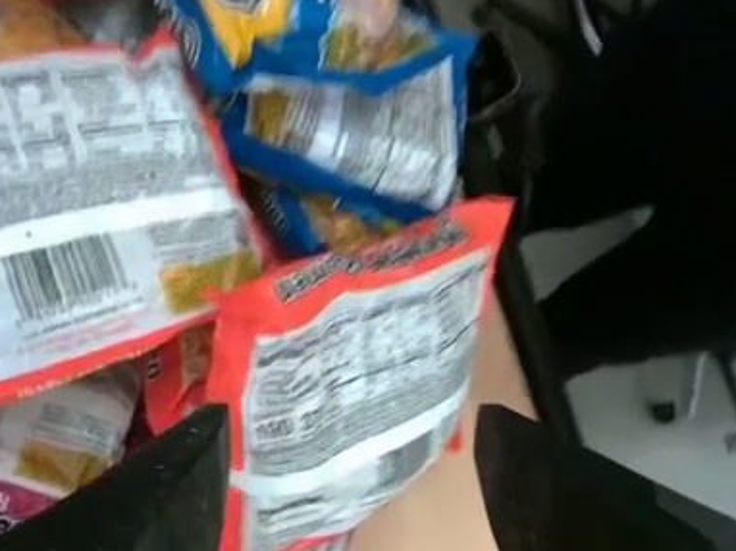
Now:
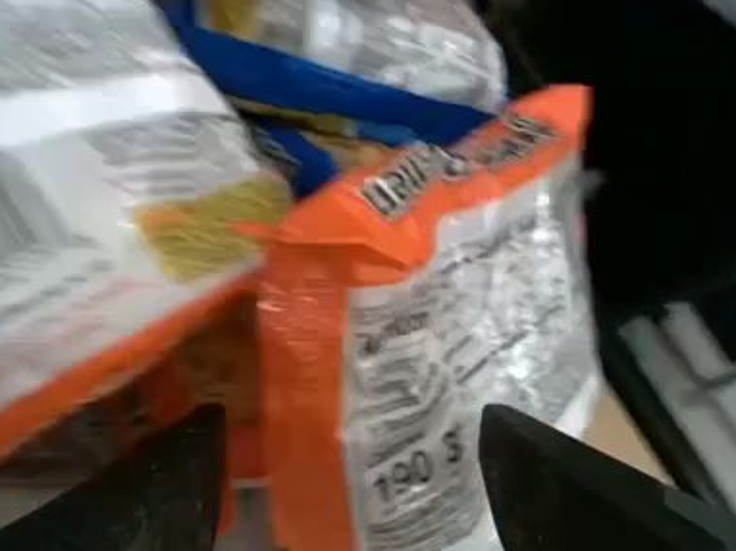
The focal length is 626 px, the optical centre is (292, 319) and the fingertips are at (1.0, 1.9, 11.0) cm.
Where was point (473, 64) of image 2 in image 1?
[427, 174]
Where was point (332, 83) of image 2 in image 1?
[321, 181]
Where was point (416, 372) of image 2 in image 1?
[290, 378]
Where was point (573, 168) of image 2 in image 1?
[480, 261]
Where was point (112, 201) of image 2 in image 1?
[151, 265]
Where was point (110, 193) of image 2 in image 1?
[152, 261]
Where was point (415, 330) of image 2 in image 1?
[295, 357]
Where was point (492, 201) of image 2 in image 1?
[378, 289]
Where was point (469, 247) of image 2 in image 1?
[353, 314]
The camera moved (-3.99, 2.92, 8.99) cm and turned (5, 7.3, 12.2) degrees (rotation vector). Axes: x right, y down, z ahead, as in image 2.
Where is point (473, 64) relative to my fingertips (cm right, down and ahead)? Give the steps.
Same point in image 1: (427, 174)
Lens distortion: small
Corrected for the turn = (427, 174) rotated by (-5, -7.3, -12.2) degrees = (318, 216)
Disparity in x = 318 - 473 = -155 px
Pixels from centre = 318 - 292 = 26 px
Depth = (focal length * move right - pixels from centre * move ahead) / disparity = (626 * (-3.99) - 26 * 8.99) / (-155) = (-2497.74 - 233.74) / (-155) = -2731.48 / (-155) = 17.6 cm
Right of the camera = (x - centre x) * depth / focal length = (473 - 292) * 17.6 / 626 = 5.1 cm
Down from the camera = (y - centre y) * depth / focal length = (64 - 319) * 17.6 / 626 = -7.2 cm
Offset = (right, down, depth) - fingertips = (5.1, -7.2, 17.6) - (1.0, 1.9, 11.0) = (4.1, -9.1, 6.6) cm
Would closing now pinch that exact spot? no
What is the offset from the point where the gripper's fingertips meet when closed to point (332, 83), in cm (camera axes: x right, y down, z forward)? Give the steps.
Same point in image 1: (321, 181)
Lens distortion: small
Corrected for the turn = (321, 181) rotated by (-5, -7.3, -12.2) degrees = (218, 242)
Disparity in y = 242 - 83 = 159 px
Pixels from centre = 242 - 319 = -77 px
Depth = (focal length * move down - pixels from centre * move ahead) / disparity = (626 * 2.92 - (-77) * 8.99) / 159 = (1827.92 - (-692.23)) / 159 = 2520.15 / 159 = 15.9 cm
Right of the camera = (x - centre x) * depth / focal length = (332 - 292) * 15.9 / 626 = 1.0 cm
Down from the camera = (y - centre y) * depth / focal length = (83 - 319) * 15.9 / 626 = -6.0 cm
Offset = (right, down, depth) - fingertips = (1.0, -6.0, 15.9) - (1.0, 1.9, 11.0) = (0.0, -7.9, 4.9) cm
Would closing now pinch that exact spot? no
